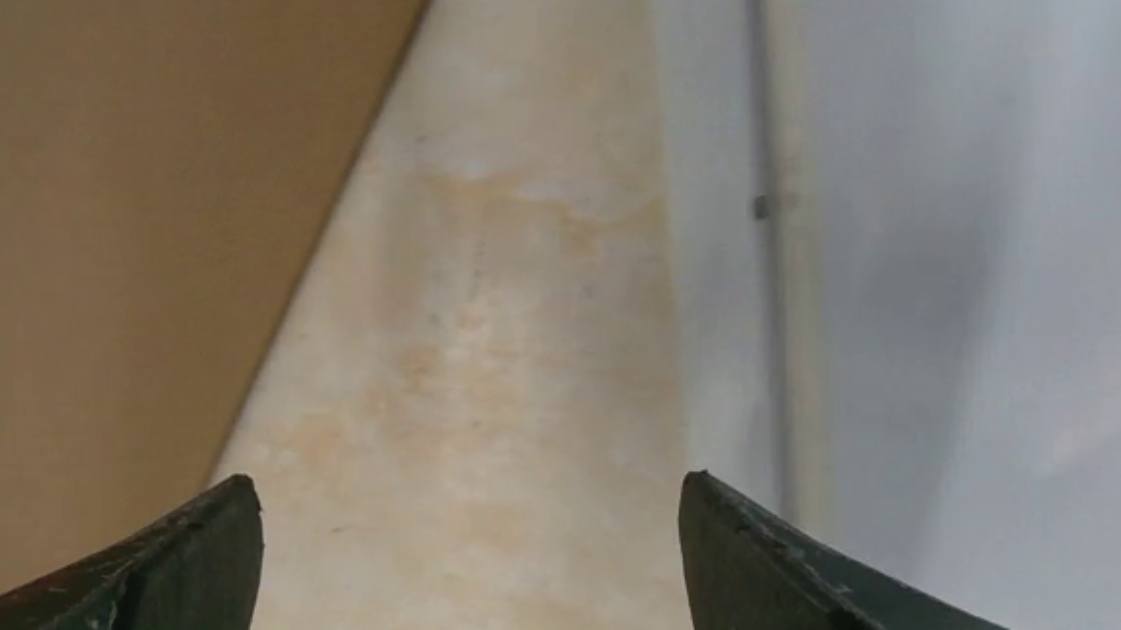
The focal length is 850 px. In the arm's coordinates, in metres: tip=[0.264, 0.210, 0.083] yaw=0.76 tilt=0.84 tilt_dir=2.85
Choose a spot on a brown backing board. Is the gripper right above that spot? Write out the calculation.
Brown backing board: at (75, 81)
Spot straight below the gripper: (611, 418)
Offset right in the image ≈ -0.187 m
Offset up in the image ≈ 0.094 m
Image right, in the arm's axes = (cos(yaw), sin(yaw)) = (cos(0.76), sin(0.76)) = (0.725, 0.689)
Image up, in the arm's axes = (-sin(yaw), cos(yaw)) = (-0.689, 0.725)
Move = offset right * image right + offset up * image up = -0.187 * (0.725, 0.689) + 0.094 * (-0.689, 0.725) = (-0.200, -0.061) m
Goal = tip + move = (0.264, 0.210) + (-0.200, -0.061) = (0.064, 0.149) m
Distance to move = sqrt((-0.200)^2 + (-0.061)^2) = 0.209 m
Lined up (within 0.02 m)? 0.209 >= 0.02, so no
